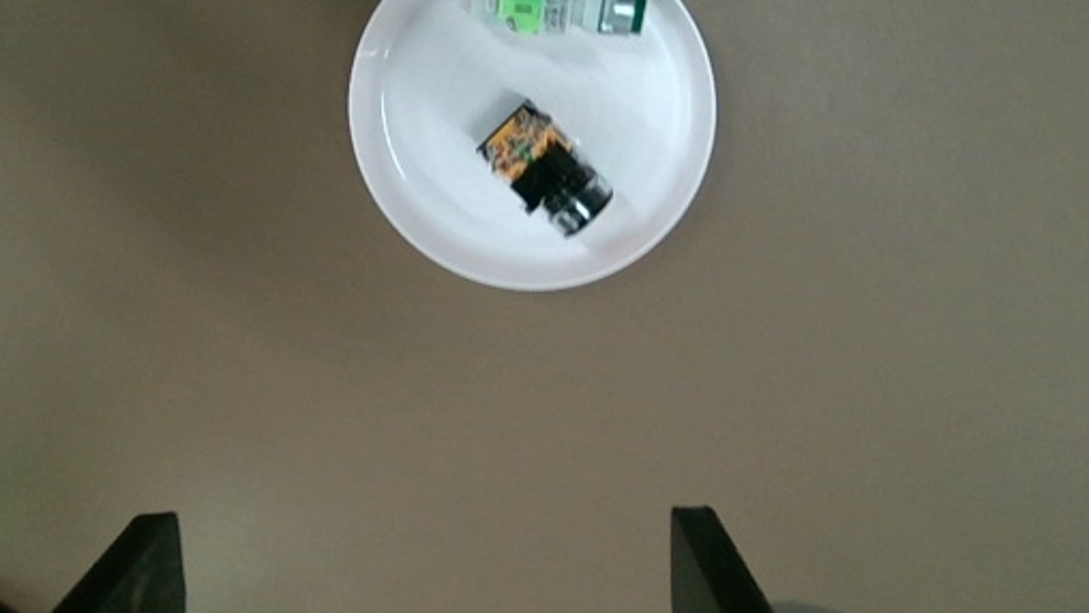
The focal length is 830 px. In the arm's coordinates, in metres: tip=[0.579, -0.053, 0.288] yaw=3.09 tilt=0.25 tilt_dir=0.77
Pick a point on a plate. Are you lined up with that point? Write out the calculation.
Plate: at (429, 146)
Spot straight below the gripper: (543, 187)
Gap right in the image: about -0.064 m
Gap up in the image: about 0.014 m
Image right, in the arm's axes = (cos(yaw), sin(yaw)) = (cos(3.09), sin(3.09)) = (-0.999, 0.052)
Image up, in the arm's axes = (-sin(yaw), cos(yaw)) = (-0.052, -0.999)
Move = gap right * image right + gap up * image up = -0.064 * (-0.999, 0.052) + 0.014 * (-0.052, -0.999) = (0.063, -0.017) m
New position = tip + move = (0.579, -0.053) + (0.063, -0.017) = (0.642, -0.070) m
Length of the move = sqrt(0.063^2 + (-0.017)^2) = 0.065 m
Lined up (within 0.02 m)? 0.065 >= 0.02, so no
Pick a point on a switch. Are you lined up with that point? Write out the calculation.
Switch: at (543, 163)
Spot straight below the gripper: (543, 187)
Gap right in the image: about -0.001 m
Gap up in the image: about 0.012 m
Image right, in the arm's axes = (cos(yaw), sin(yaw)) = (cos(3.09), sin(3.09)) = (-0.999, 0.052)
Image up, in the arm's axes = (-sin(yaw), cos(yaw)) = (-0.052, -0.999)
Move = gap right * image right + gap up * image up = -0.001 * (-0.999, 0.052) + 0.012 * (-0.052, -0.999) = (0.000, -0.012) m
New position = tip + move = (0.579, -0.053) + (0.000, -0.012) = (0.579, -0.065) m
Length of the move = sqrt(0.000^2 + (-0.012)^2) = 0.012 m
Lined up (within 0.02 m)? 0.012 < 0.02, so yes
